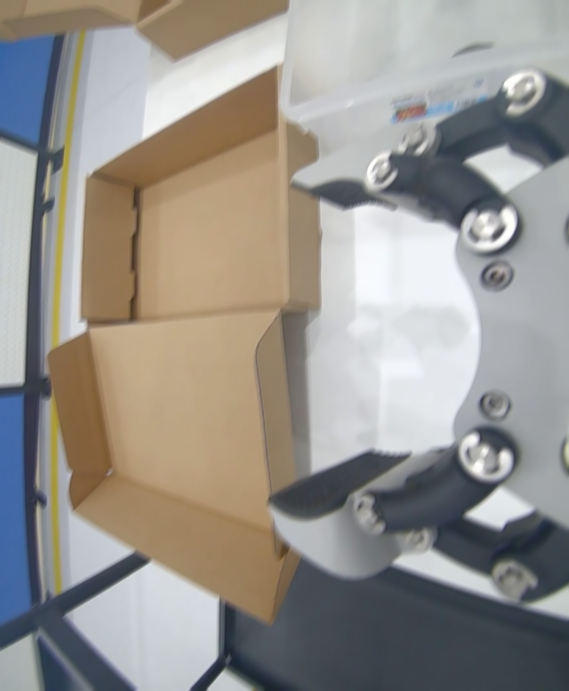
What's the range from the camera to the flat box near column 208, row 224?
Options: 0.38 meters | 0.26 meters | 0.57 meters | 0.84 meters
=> 0.38 meters
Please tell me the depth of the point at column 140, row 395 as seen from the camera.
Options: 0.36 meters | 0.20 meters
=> 0.36 meters
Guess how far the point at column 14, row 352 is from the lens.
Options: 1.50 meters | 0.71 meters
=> 1.50 meters
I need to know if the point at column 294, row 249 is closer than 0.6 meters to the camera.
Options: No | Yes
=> Yes
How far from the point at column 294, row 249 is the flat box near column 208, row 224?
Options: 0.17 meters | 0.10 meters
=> 0.17 meters
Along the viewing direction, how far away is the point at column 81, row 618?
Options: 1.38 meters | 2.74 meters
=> 1.38 meters
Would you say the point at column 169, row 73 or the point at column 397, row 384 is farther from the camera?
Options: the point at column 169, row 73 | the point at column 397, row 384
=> the point at column 169, row 73
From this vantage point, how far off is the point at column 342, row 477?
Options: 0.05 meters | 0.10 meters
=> 0.10 meters
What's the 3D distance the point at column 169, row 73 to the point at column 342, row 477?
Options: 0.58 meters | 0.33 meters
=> 0.58 meters
